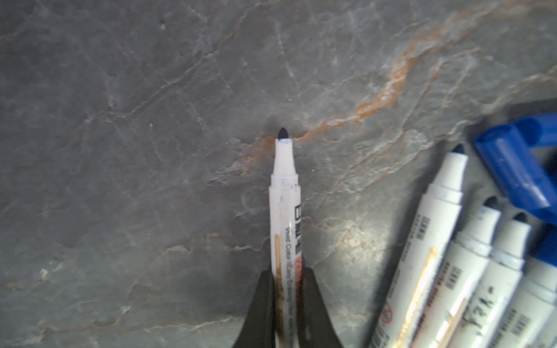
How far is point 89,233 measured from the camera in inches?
3.80

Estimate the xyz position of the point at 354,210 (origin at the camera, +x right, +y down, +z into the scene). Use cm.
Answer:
(3.5, 1.7, 9.4)

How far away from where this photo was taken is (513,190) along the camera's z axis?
0.085 meters

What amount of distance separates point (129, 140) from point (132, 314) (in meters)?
0.084

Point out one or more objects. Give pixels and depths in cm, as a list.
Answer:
- white pen (284,211): 7.9 cm
- pens (437,256): 8.4 cm
- cap (512,168): 8.1 cm

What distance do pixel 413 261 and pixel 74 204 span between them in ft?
0.528

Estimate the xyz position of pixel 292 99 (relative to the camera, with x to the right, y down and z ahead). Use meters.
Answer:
(0.005, -0.030, 0.087)

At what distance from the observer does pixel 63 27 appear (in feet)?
0.276

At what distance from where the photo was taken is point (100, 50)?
8.5cm

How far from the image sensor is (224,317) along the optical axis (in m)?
0.102

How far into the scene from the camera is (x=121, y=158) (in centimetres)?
9.1

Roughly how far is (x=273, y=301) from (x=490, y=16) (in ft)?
0.466

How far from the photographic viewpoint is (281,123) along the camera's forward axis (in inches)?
3.49

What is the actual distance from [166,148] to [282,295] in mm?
80

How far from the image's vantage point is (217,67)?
0.281 ft
